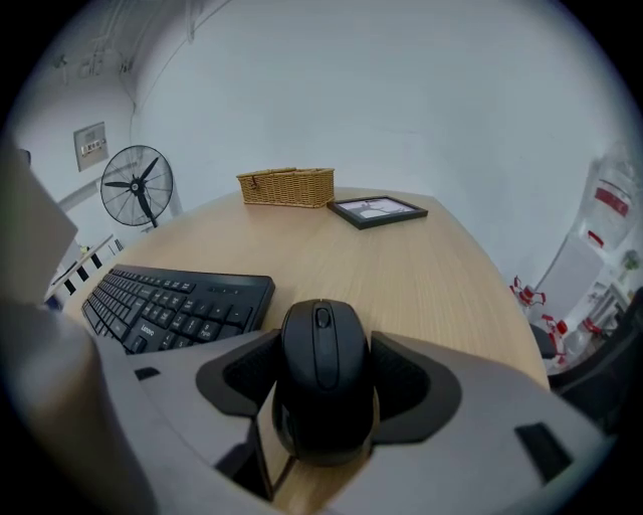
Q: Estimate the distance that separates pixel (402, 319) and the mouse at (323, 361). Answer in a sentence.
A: In the real scene, pixel (402, 319) and the mouse at (323, 361) are separated by 8.5 cm, point to point.
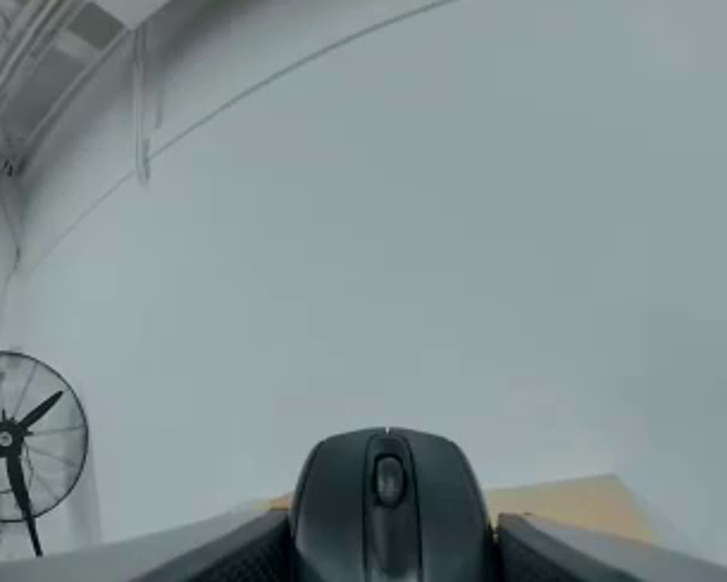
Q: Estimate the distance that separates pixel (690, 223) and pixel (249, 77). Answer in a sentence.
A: In the real scene, pixel (690, 223) and pixel (249, 77) are separated by 144.3 cm, point to point.
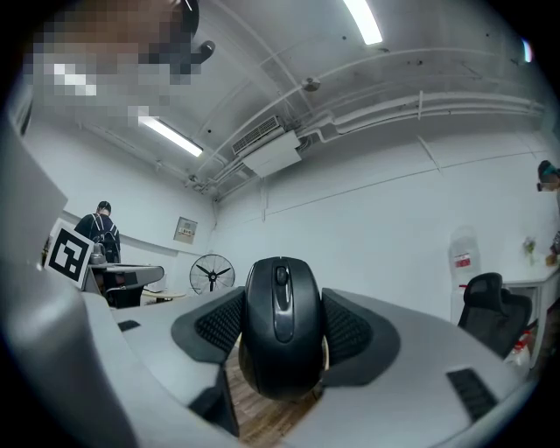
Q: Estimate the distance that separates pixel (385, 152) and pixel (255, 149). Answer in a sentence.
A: In the real scene, pixel (385, 152) and pixel (255, 149) are separated by 186.2 cm, point to point.
